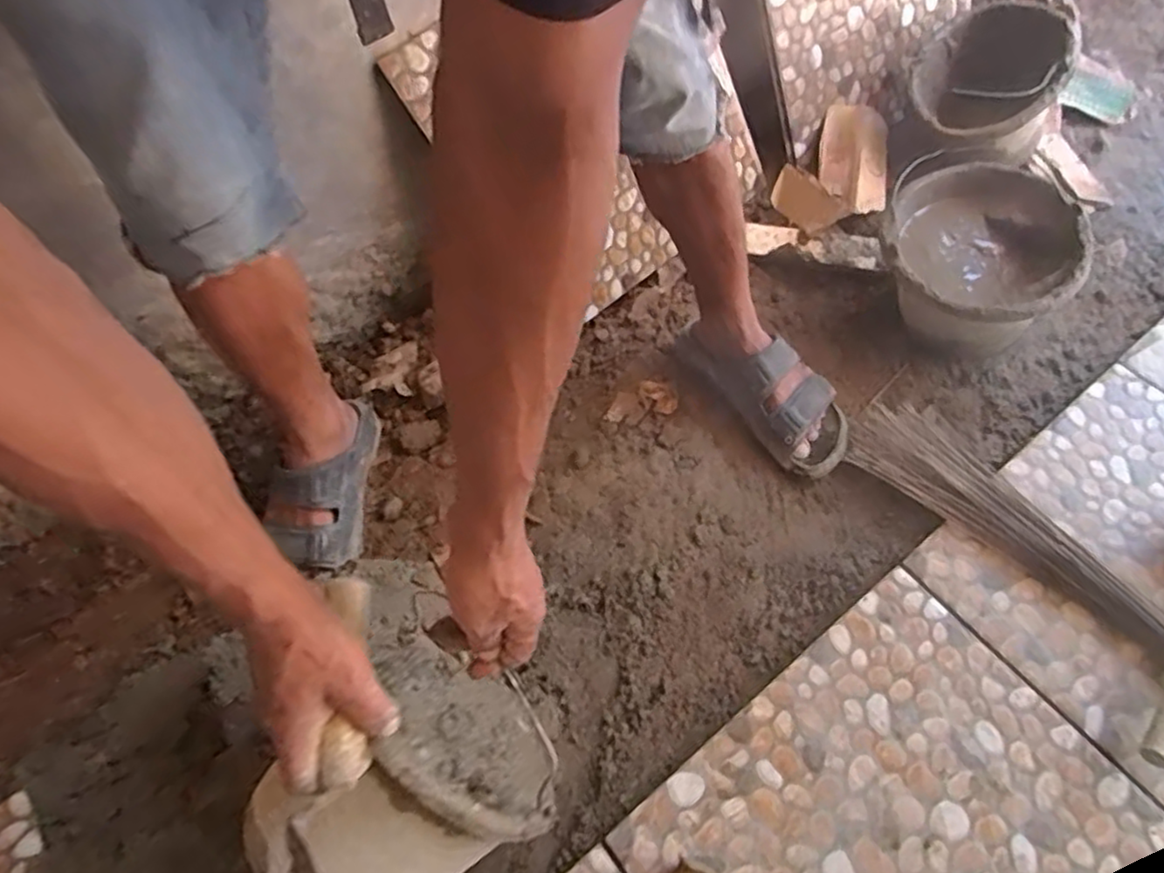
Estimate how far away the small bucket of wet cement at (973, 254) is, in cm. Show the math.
Edge pixels: (881, 248), (1093, 248)
Real size ≈ 27.3 cm
Apparent size = 1093 − 881 = 212 px
Focal length ≈ 690 px
Depth = focal length × real size ÷ apparent size = 690 × 27.3 ÷ 212 = 88.9 cm
